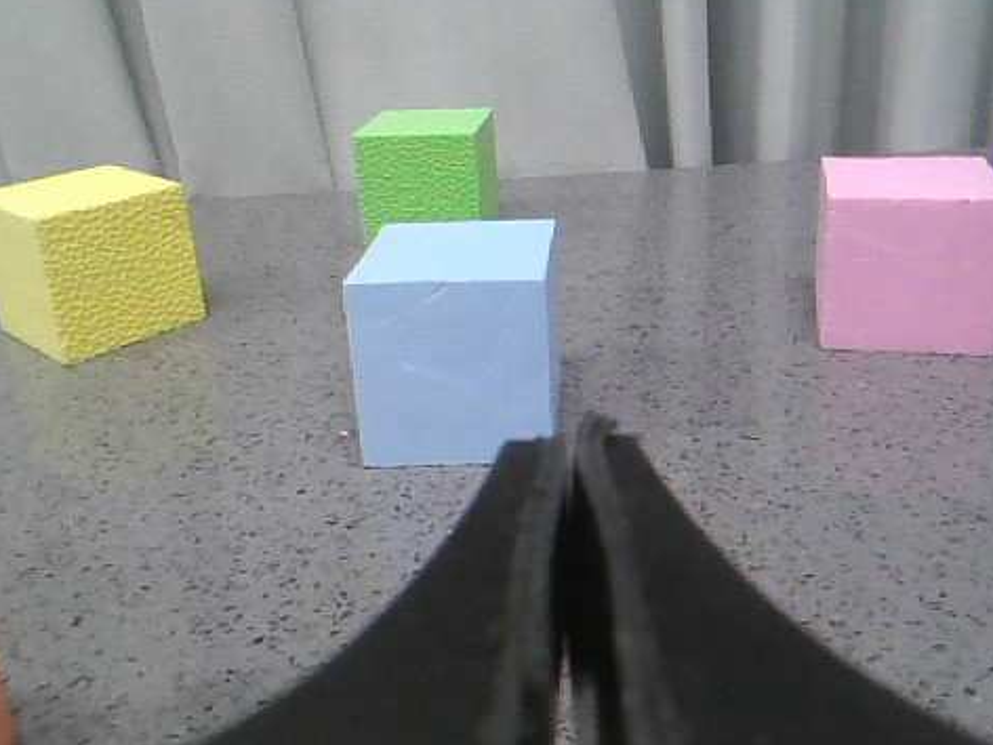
If a caption for this image read 'the yellow cube at (87, 249) is on the right, the blue cube at (451, 301) is on the left', would the caption contain an error?
A: yes
B: no
A: yes
If someone looked at this image through the back of the sheet, on which side of the smooth pink foam cube at (914, 228) would they see the yellow cube at (87, 249), left or right?
A: right
B: left
A: right
If I exchange the positions of the smooth pink foam cube at (914, 228) and the blue cube at (451, 301), which way does the blue cube at (451, 301) travel in this photo, right or left?
A: left
B: right
B: right
